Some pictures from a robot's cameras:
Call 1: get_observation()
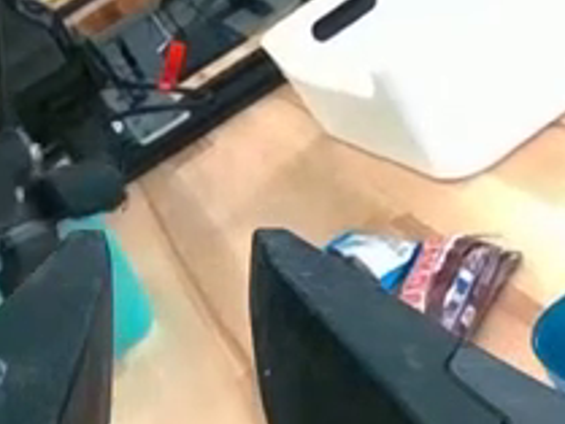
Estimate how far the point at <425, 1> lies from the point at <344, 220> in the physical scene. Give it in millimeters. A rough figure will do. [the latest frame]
Approx. 206 mm
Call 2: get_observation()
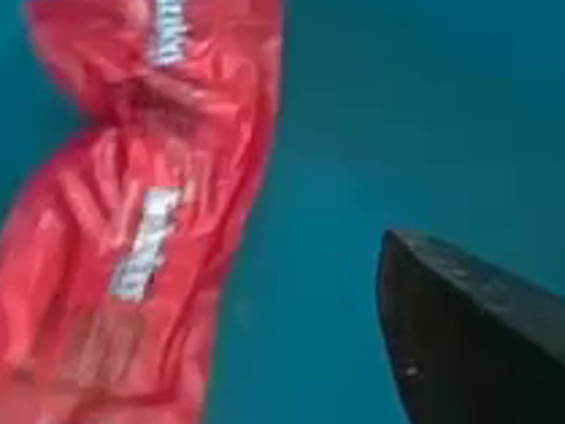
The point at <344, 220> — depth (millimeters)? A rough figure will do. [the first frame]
Approx. 529 mm
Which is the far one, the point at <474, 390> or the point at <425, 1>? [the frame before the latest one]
The point at <425, 1>
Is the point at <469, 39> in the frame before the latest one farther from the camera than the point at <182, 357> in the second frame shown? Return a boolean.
True
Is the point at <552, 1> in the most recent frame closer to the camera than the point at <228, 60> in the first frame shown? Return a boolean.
True
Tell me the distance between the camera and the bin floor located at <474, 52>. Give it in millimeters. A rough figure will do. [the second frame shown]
Approx. 209 mm
